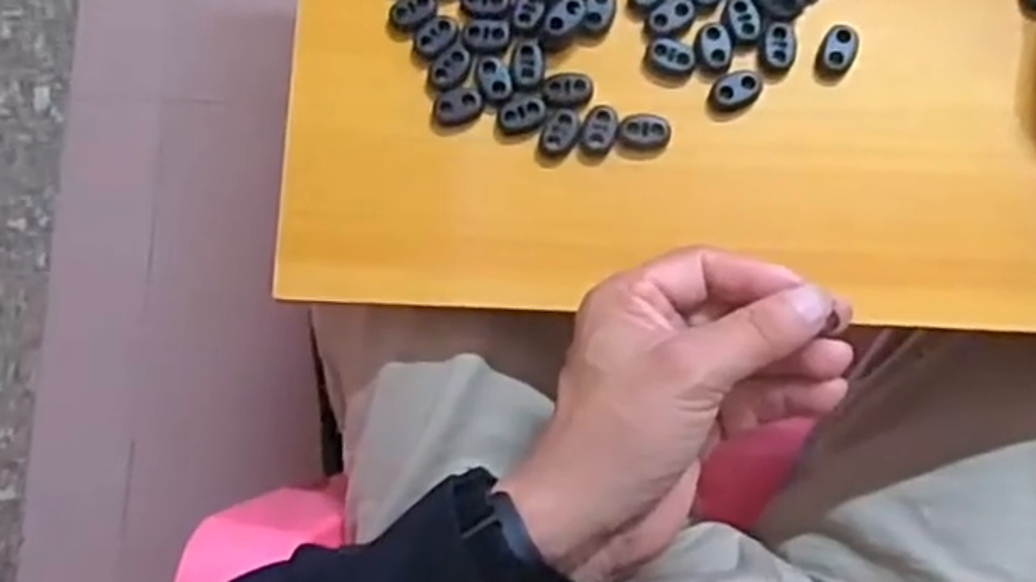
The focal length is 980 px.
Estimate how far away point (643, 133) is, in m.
0.408
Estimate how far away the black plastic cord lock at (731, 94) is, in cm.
41.2
